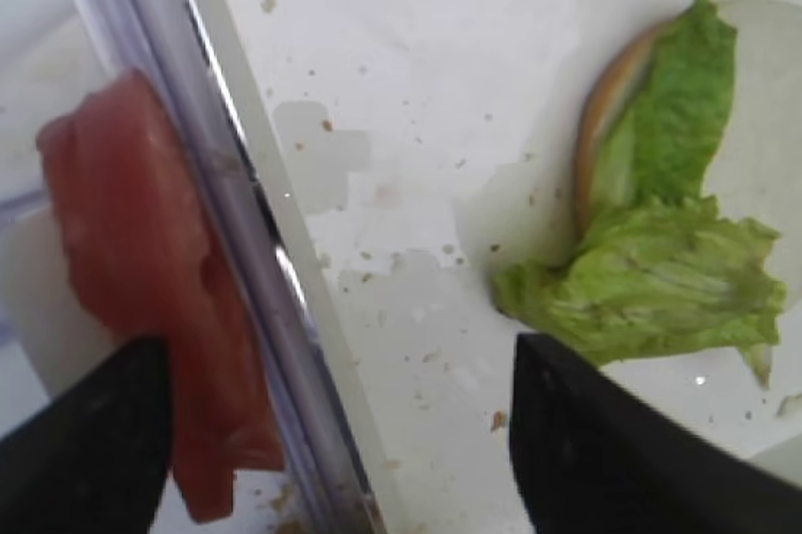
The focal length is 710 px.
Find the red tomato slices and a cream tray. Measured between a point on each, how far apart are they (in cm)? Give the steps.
Red tomato slices: at (140, 272), depth ≈ 12.1 cm
Cream tray: at (373, 249), depth ≈ 19.6 cm
Offset in the image plane ≈ 4.3 cm
Depth offset = 19.6 - 12.1 = 7.5 cm
Distance = sqrt(offset in the image plane^2 + depth offset^2) = sqrt(4.3^2 + 7.5^2) = 8.6 cm
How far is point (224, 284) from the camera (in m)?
0.135
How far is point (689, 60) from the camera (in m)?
0.178
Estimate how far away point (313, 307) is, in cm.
19.6
